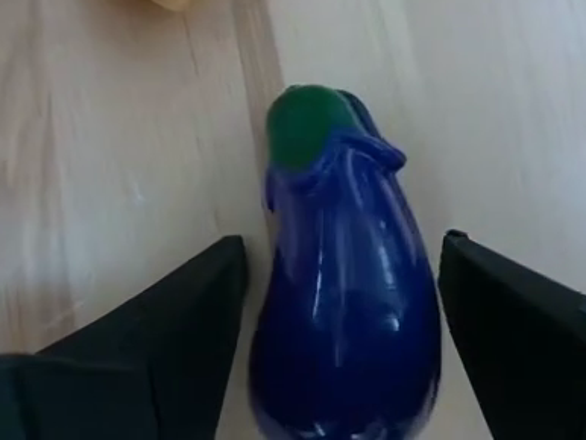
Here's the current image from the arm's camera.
The dark purple eggplant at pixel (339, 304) has a depth from the camera of 3 inches.
